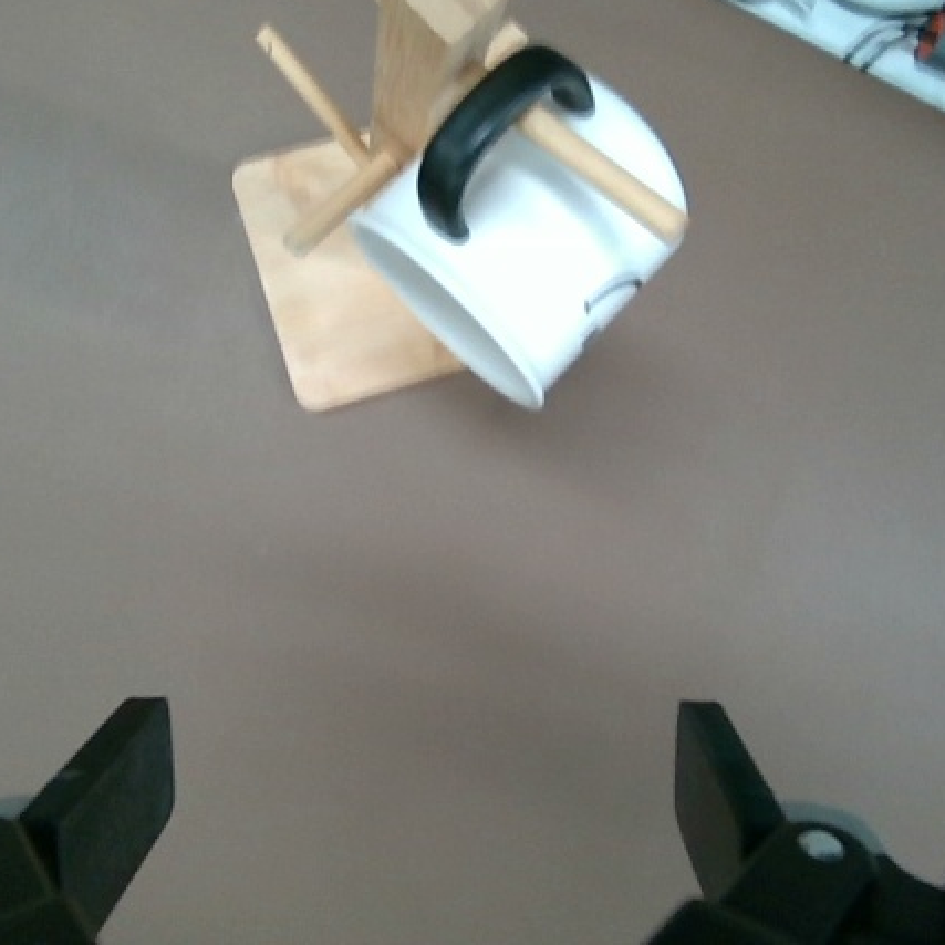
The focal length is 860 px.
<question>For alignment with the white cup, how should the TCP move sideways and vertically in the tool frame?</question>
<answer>right: 1.3 in, up: 4.1 in</answer>
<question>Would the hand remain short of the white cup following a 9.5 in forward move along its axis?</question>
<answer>nope</answer>
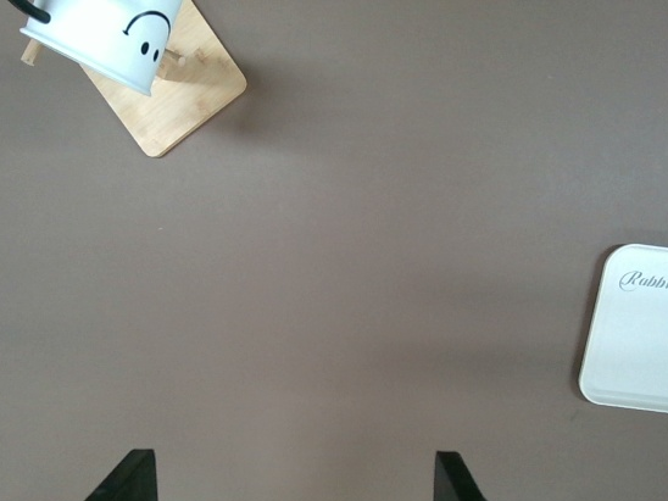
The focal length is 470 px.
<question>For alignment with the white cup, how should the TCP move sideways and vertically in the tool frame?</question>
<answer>left: 5.4 in, up: 9.1 in</answer>
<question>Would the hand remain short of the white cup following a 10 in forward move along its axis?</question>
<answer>nope</answer>
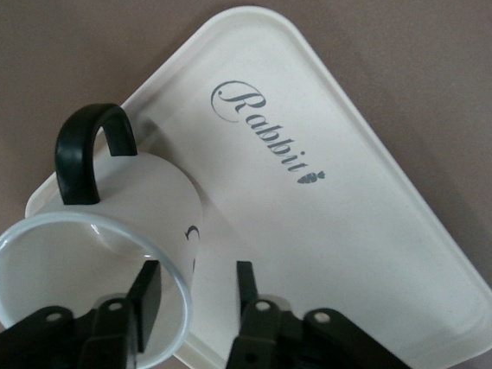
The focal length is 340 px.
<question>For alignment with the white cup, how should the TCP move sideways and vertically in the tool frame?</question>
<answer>left: 2.9 in, up: 0.2 in</answer>
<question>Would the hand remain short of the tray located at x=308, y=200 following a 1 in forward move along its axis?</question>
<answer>yep</answer>
